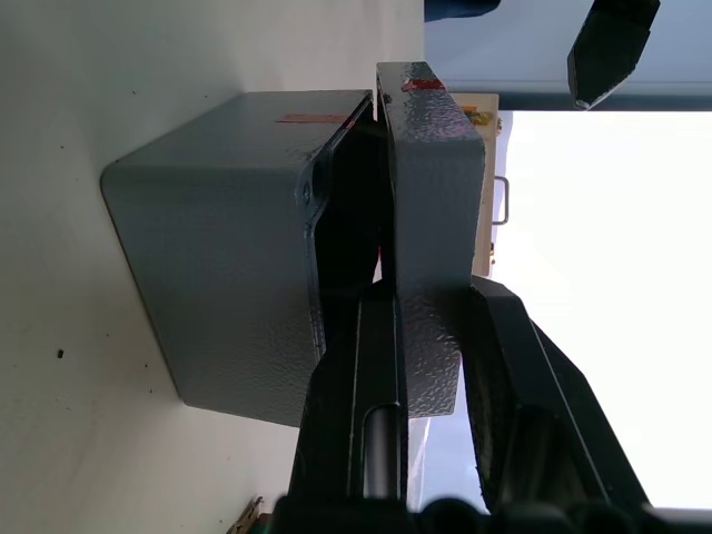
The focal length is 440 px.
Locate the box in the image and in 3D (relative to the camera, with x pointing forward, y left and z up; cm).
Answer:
[228, 256], at (8.7, 2.6, 0.2)

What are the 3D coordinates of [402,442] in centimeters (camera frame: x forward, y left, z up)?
(6.5, -0.7, -2.6)

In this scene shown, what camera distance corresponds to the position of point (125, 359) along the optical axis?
10.1 cm

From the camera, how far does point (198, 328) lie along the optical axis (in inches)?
3.93

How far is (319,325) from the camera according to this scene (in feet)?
0.301

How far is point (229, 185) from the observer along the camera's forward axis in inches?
3.14

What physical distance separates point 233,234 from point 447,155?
4.3 centimetres

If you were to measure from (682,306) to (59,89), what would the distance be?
1064 millimetres

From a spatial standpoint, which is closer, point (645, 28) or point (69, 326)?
point (69, 326)

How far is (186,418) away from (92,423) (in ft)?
0.127

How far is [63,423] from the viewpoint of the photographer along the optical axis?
85 millimetres

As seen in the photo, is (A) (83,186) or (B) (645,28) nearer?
(A) (83,186)

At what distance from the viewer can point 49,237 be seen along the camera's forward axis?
7.9cm

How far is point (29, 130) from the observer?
0.073m

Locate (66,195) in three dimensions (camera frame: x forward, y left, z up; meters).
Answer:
(0.082, 0.055, 0.013)

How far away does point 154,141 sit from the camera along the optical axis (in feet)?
0.337

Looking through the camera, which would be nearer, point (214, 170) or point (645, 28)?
point (214, 170)

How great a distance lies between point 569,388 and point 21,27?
0.104m
